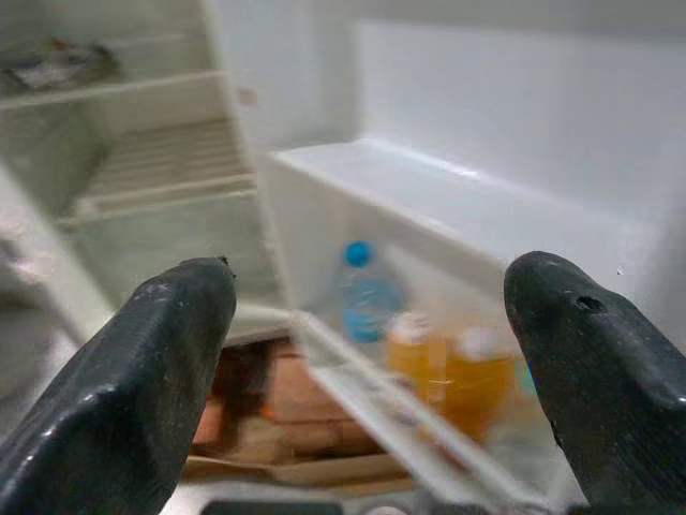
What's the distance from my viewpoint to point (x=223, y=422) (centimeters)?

Approx. 85.3 centimeters.

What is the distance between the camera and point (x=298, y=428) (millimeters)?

Approx. 723 millimeters.

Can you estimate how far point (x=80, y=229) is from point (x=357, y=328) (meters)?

Approx. 0.481 meters.

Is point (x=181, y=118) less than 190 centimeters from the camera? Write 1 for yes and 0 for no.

1

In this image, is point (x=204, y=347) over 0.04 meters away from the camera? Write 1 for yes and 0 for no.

1

